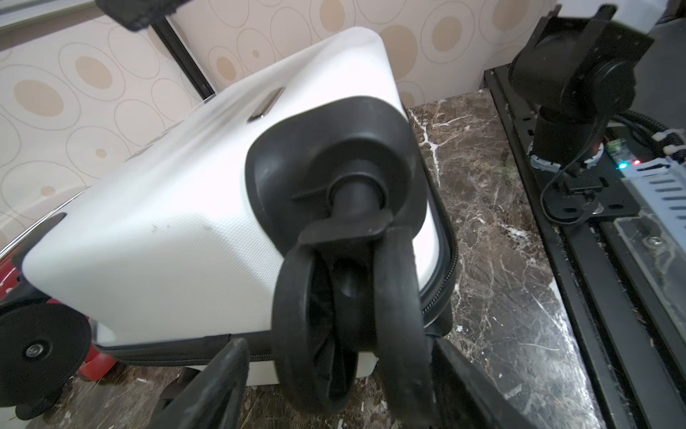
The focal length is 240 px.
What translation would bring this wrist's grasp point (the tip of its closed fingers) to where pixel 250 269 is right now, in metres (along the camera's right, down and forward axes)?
(-0.043, -0.026, 0.019)

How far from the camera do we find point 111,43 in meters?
0.537

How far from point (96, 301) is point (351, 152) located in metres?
0.175

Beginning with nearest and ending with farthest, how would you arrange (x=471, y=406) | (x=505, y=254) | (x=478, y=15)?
(x=471, y=406) → (x=505, y=254) → (x=478, y=15)

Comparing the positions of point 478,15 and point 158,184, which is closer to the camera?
point 158,184

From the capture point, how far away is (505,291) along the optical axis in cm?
24.3

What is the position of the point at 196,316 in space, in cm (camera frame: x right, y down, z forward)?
(-8.1, 5.4, 13.5)

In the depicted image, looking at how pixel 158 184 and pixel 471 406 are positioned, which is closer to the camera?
pixel 471 406

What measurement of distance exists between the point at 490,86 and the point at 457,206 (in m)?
0.313

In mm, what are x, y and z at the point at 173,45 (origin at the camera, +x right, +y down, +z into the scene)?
(-444, -421, 639)

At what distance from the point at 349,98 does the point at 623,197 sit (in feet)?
1.061

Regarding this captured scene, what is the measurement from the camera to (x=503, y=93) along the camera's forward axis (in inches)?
17.95

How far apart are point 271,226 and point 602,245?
322 millimetres

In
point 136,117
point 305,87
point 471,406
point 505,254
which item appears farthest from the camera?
point 136,117

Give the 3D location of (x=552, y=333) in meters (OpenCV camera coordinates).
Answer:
(0.186, 0.097, 0.209)

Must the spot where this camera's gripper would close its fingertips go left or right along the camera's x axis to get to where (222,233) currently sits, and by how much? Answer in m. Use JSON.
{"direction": "left", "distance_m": 0.053}

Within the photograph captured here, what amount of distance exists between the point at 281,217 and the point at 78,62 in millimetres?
695

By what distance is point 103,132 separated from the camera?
0.517 m

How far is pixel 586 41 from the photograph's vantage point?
19.9 centimetres

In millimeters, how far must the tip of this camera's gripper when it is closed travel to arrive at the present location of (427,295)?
53

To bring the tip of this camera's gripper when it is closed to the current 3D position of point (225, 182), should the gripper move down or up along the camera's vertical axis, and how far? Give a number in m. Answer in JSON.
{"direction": "up", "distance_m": 0.064}

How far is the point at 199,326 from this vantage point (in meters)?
0.140

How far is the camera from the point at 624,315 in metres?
0.199

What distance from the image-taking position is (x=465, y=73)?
0.547 metres

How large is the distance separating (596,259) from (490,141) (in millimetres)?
217

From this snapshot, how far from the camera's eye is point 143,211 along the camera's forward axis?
0.117m

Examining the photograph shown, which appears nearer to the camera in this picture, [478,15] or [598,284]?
[598,284]
